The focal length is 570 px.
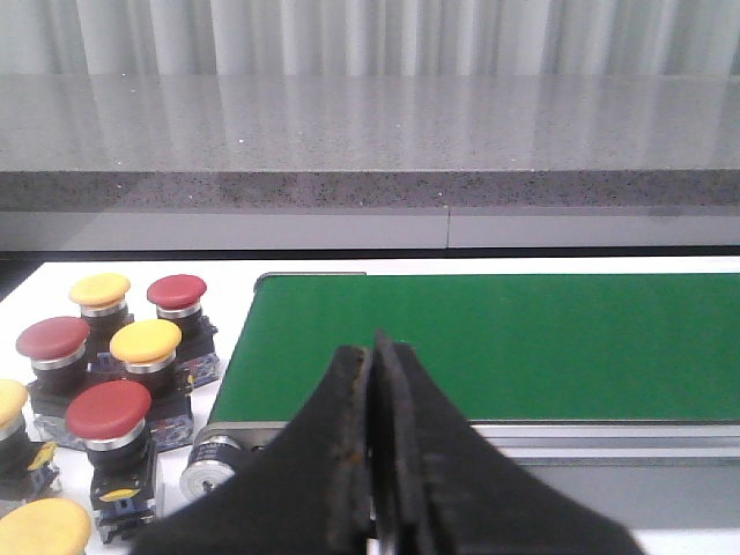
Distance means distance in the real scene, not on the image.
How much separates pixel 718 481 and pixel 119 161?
557mm

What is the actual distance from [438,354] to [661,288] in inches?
6.88

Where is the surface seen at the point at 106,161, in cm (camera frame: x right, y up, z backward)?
(-26.7, 9.1, -57.7)

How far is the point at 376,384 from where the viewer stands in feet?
0.381

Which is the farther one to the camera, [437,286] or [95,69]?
[95,69]

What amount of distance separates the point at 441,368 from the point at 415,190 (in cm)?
27.4

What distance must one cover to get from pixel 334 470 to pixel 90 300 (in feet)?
1.139

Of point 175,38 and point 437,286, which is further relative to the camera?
point 175,38

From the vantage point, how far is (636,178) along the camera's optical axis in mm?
548

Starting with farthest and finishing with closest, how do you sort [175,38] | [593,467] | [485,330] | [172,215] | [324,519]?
[175,38] → [172,215] → [485,330] → [593,467] → [324,519]

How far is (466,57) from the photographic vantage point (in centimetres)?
98.5

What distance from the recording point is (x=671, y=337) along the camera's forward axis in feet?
1.100

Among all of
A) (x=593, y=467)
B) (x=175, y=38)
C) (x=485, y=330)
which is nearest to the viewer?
(x=593, y=467)

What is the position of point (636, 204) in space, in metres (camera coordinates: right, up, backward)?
(0.261, 0.047, -0.561)

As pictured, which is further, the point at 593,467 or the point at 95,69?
the point at 95,69

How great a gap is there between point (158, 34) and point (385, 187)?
71.6 cm

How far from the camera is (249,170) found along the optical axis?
0.549 meters

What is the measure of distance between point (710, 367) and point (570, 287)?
0.102m

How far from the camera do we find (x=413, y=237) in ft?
1.933

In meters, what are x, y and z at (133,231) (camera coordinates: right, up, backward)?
(-0.243, 0.020, -0.583)

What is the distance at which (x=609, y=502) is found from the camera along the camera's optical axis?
0.297 meters

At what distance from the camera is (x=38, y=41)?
3.298ft

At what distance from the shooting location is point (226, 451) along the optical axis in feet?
0.836
